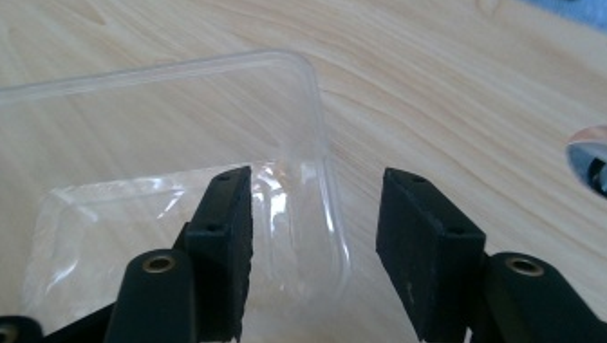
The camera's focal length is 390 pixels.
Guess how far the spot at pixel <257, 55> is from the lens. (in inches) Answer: 10.3 in
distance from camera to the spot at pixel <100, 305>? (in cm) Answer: 17.9 cm
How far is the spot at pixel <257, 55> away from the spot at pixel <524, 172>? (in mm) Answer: 173 mm
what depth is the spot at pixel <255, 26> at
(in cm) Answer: 27.8 cm
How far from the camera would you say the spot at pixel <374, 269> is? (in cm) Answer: 18.5 cm
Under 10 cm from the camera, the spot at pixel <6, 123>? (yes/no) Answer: No
